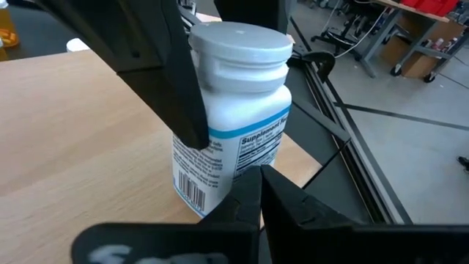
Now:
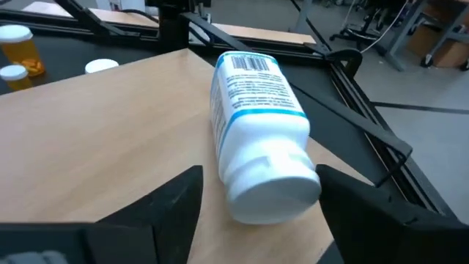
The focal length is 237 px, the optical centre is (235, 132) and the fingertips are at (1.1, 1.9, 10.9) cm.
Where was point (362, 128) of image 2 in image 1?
[329, 130]
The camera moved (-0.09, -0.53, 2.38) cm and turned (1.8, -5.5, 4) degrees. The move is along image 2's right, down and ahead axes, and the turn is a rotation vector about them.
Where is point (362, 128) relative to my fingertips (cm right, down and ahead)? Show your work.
Match in image 1: (329, 130)
Lens distortion: small
With the camera's turn undone = (329, 130) rotated by (-1.8, 5.5, -4) degrees = (356, 130)
Disparity in x = 356 − 362 = -6 px, too small to triangulate
Depth ≈ 13.0 cm
Right of the camera = (x − centre x) × depth ÷ focal length = (362 − 235) × 13.0 ÷ 237 = 7.0 cm
Down from the camera = (y − centre y) × depth ÷ focal length = (128 − 132) × 13.0 ÷ 237 = -0.2 cm
From the fingertips = (right, down, depth) − fingertips = (7.0, -0.2, 13.0) − (1.1, 1.9, 10.9) = (5.9, -2.1, 2.1) cm
Between the fingers? no
